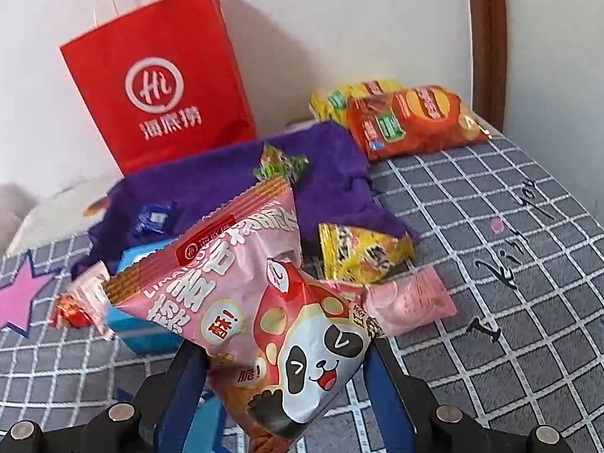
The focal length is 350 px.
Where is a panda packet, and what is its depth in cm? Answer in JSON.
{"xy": [283, 342], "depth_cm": 9.8}
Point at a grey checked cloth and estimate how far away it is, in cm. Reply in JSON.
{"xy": [523, 357], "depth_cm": 21.9}
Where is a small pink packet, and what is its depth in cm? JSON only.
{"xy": [407, 303], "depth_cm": 26.8}
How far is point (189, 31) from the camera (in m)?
0.377
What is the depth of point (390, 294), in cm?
27.6
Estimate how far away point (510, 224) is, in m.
0.320
